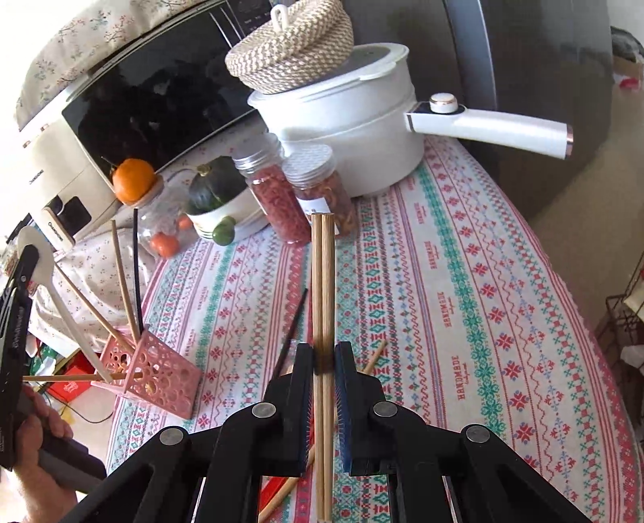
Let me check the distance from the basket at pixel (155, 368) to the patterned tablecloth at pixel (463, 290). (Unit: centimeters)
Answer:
32.5 cm.
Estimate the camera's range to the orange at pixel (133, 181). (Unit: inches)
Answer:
15.7 in.
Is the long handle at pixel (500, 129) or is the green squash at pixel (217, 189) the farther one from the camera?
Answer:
The green squash.
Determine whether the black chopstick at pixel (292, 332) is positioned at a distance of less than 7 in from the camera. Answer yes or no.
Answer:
No.
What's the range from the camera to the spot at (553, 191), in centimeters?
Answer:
62.4 cm.
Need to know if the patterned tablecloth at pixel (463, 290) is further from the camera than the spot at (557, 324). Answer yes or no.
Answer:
Yes.
